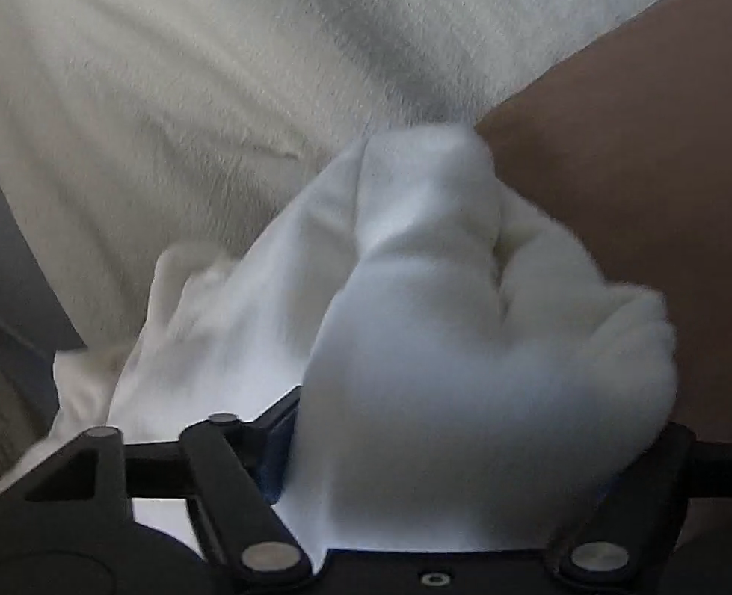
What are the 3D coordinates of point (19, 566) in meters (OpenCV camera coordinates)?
(-0.042, 0.032, 0.052)

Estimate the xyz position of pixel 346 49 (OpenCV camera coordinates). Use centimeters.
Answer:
(-2.1, -21.9, 46.4)

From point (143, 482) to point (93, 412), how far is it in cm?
29.6

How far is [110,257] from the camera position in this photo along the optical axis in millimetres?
570

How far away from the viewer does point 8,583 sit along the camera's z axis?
0.159 feet

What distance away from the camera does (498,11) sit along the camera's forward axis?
18.38 inches

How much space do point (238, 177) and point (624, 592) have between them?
1.742 feet

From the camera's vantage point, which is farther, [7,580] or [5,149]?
[5,149]

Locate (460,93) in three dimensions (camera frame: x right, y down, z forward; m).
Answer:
(0.085, -0.190, 0.493)

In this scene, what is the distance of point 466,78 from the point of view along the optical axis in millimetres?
491

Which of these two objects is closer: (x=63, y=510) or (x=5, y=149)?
(x=63, y=510)

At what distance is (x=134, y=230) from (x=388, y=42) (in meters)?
0.321

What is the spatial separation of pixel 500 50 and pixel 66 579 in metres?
0.529

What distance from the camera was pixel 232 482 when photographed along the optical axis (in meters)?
0.080

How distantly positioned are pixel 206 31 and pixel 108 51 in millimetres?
111

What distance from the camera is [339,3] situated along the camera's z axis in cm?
45.7

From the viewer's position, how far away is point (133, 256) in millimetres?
569

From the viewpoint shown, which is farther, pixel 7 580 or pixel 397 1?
pixel 397 1

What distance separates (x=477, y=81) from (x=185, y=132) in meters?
0.286

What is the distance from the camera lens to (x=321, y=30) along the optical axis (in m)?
0.458

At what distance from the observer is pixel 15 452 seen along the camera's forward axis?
72.3 centimetres
